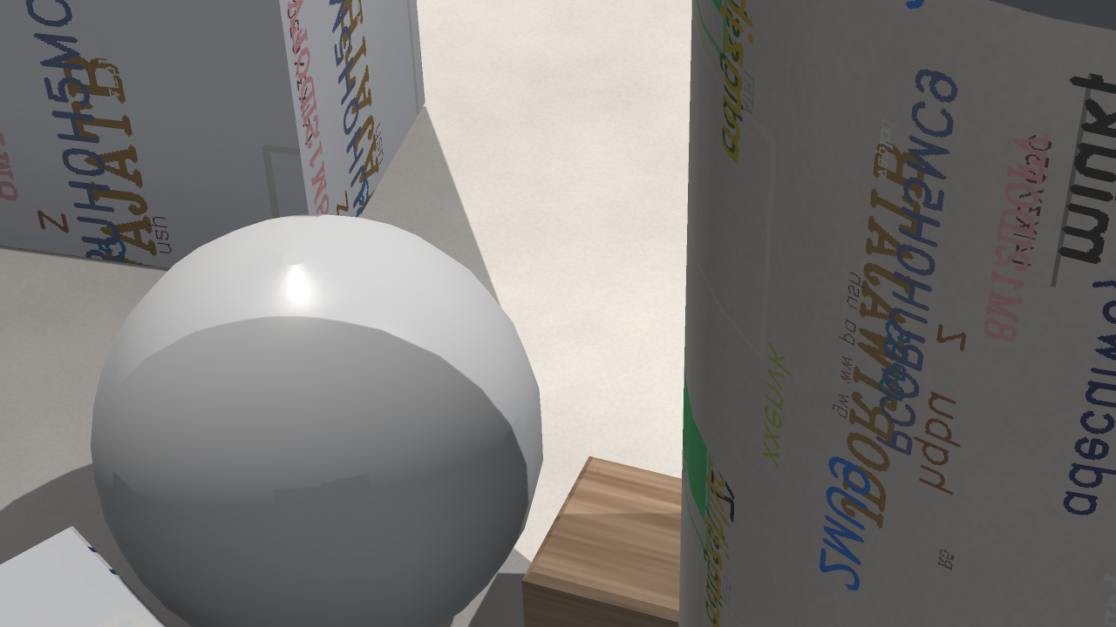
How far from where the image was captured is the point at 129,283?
35.8 centimetres

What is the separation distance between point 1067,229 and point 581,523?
0.143 m

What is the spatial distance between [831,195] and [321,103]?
0.212 metres

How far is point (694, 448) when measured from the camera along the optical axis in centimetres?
18.6

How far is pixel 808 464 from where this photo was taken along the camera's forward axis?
0.161 m

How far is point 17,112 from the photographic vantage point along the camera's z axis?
34.5cm

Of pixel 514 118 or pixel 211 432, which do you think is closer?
pixel 211 432

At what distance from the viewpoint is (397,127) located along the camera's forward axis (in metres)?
0.389

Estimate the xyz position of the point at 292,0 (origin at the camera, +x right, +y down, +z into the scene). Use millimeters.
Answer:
(-47, -56, 321)

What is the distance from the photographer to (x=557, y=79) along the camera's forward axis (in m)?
0.415

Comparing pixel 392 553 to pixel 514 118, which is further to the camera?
pixel 514 118

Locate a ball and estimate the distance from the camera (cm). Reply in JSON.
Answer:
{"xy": [316, 430], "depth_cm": 23.8}

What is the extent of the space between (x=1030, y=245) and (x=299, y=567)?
0.445 feet

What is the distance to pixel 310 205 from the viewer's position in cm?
34.3

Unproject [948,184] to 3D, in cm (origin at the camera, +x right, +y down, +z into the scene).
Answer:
(2.9, -1.0, 13.3)

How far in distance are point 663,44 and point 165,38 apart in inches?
5.47

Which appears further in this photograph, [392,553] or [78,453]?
[78,453]

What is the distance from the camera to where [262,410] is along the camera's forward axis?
239 mm
